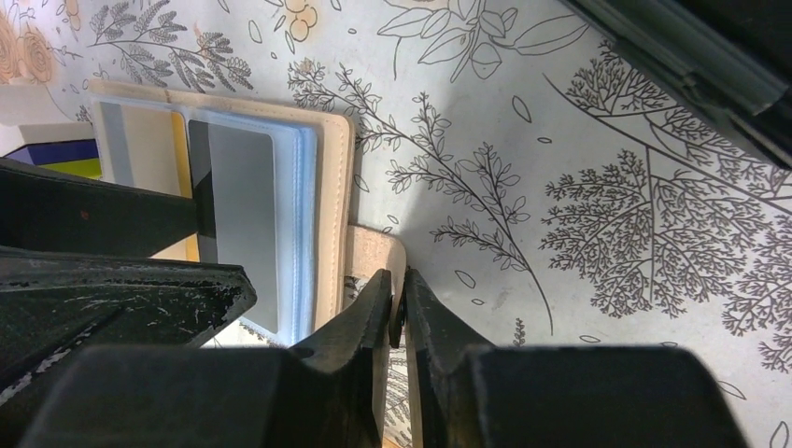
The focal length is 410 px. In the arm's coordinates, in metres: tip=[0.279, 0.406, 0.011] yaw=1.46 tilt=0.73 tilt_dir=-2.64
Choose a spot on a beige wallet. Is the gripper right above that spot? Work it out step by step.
Beige wallet: at (331, 125)
Where the gripper would land: (399, 276)
Error right in the picture ≈ -0.025 m
Error up in the picture ≈ 0.055 m
Picture right, in the arm's axes = (cos(yaw), sin(yaw)) = (cos(1.46), sin(1.46)) = (0.111, 0.994)
Picture up, in the arm's axes = (-sin(yaw), cos(yaw)) = (-0.994, 0.111)
Move = error right · picture right + error up · picture up = -0.025 · (0.111, 0.994) + 0.055 · (-0.994, 0.111) = (-0.057, -0.019) m
Target = tip + move = (0.279, 0.406) + (-0.057, -0.019) = (0.222, 0.387) m
Length of the move = √((-0.057)² + (-0.019)²) = 0.060 m
Lined up (within 0.02 m)? 0.060 ≥ 0.02, so no
